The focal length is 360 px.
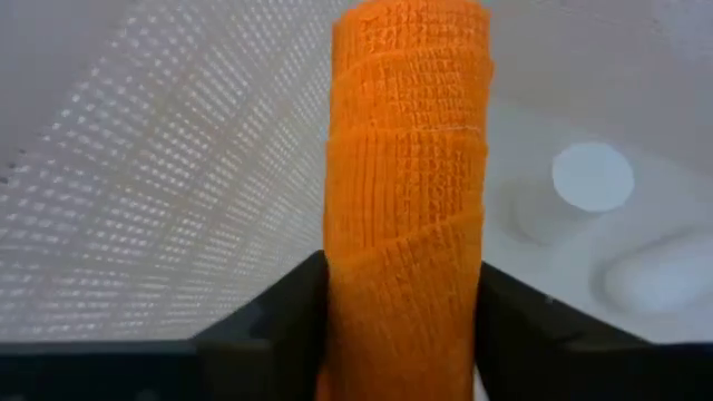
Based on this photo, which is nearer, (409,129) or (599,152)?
(409,129)

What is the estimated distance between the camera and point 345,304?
0.084 meters

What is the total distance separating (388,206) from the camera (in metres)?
0.083

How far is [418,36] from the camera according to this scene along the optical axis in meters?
0.084

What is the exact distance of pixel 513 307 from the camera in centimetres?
7.2

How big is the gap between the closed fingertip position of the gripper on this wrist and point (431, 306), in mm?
30

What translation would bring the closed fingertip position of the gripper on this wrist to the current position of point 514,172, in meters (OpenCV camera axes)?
(0.097, -0.041, 0.140)

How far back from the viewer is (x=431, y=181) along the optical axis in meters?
0.082

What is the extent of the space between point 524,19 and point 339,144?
0.583 ft

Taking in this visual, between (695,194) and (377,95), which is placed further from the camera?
(695,194)

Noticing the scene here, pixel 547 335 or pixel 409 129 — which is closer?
pixel 547 335

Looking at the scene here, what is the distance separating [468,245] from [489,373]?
2.9cm

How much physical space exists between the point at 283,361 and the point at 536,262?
21.7cm

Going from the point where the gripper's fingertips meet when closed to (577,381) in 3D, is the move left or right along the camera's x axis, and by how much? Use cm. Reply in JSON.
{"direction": "right", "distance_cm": 2.3}

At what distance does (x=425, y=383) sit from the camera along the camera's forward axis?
8.2cm

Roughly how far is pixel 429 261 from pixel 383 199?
0.017m

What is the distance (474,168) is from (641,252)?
0.207 meters

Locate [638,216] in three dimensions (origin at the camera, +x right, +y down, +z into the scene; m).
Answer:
(0.179, 0.008, 0.229)

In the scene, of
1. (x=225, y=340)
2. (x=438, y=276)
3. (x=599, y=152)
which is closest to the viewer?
(x=225, y=340)

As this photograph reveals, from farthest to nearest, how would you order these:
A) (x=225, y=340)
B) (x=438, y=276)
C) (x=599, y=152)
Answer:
(x=599, y=152), (x=438, y=276), (x=225, y=340)

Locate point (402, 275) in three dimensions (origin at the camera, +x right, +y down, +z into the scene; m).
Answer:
(0.010, 0.016, 0.081)

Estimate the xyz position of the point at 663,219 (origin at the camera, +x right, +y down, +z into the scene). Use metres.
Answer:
(0.192, 0.010, 0.226)

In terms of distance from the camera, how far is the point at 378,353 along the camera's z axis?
8.3 centimetres

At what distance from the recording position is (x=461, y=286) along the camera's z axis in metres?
0.082

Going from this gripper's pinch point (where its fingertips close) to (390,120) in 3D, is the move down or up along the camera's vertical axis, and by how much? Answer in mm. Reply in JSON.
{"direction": "up", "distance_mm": 38}

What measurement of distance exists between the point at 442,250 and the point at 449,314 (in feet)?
0.048

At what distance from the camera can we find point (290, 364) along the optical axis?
64 mm
